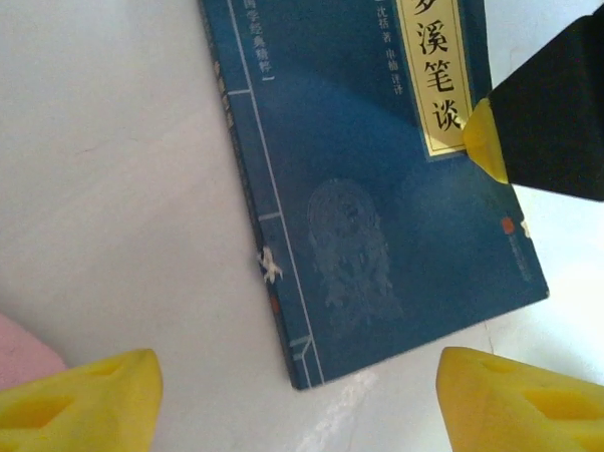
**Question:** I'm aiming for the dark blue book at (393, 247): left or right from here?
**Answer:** Right

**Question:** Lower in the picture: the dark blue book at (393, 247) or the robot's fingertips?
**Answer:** The robot's fingertips

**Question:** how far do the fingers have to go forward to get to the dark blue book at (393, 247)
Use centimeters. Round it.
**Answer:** 8 cm

